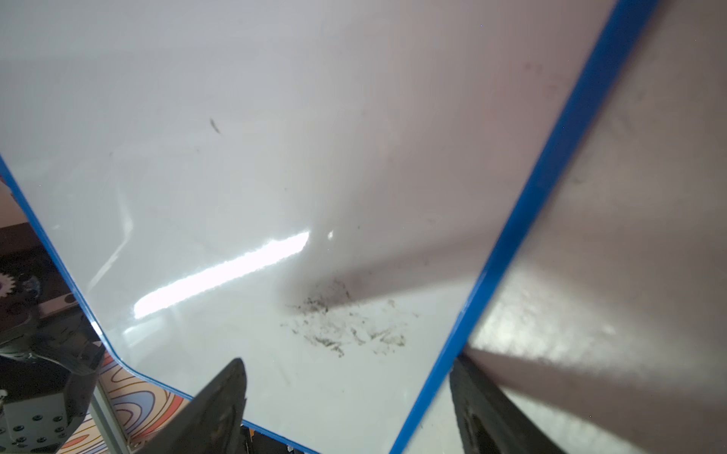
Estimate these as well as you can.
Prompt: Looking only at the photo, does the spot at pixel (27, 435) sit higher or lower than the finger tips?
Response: lower

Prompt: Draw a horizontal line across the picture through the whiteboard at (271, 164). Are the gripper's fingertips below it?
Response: yes

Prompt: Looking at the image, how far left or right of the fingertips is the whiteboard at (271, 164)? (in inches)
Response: 1.1 inches to the left

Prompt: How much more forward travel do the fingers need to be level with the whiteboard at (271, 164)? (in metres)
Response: ~0.021 metres

